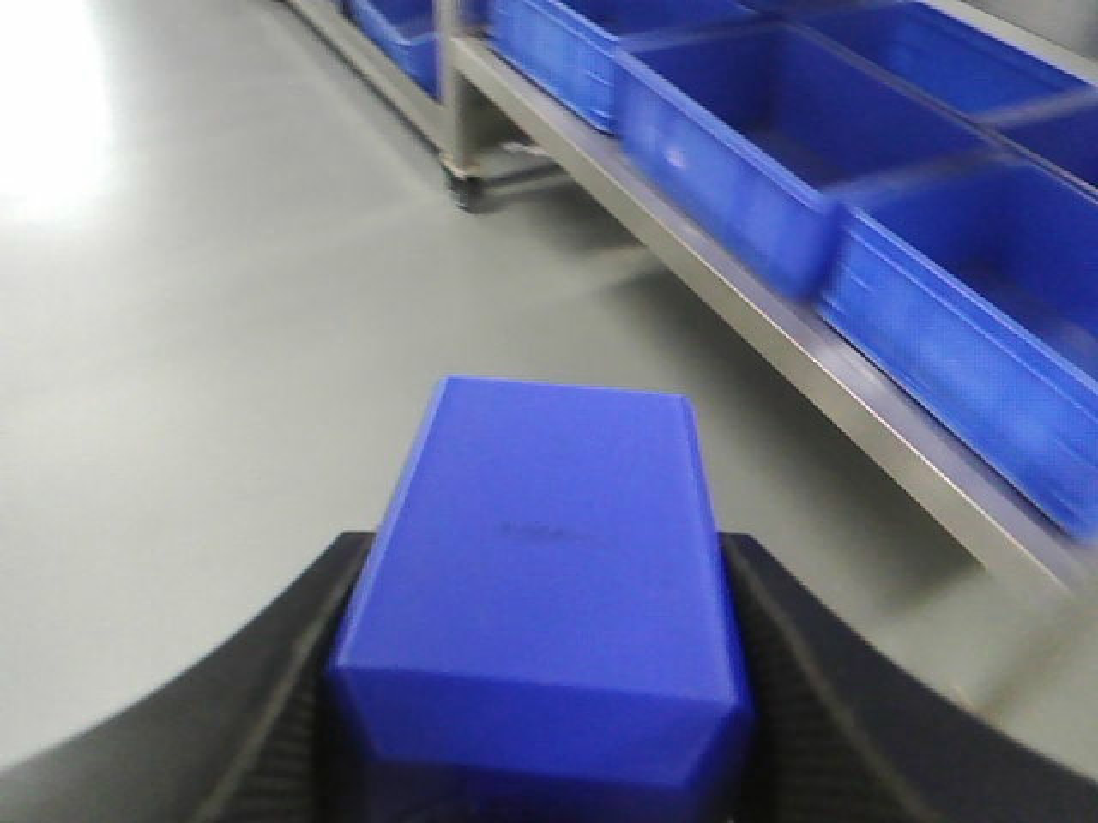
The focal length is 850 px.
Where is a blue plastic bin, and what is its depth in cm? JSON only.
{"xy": [752, 124], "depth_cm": 149.9}
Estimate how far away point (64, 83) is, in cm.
227.9
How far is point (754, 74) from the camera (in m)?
1.452
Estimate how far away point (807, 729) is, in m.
0.081
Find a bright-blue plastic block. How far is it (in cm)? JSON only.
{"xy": [539, 642], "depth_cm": 9.7}
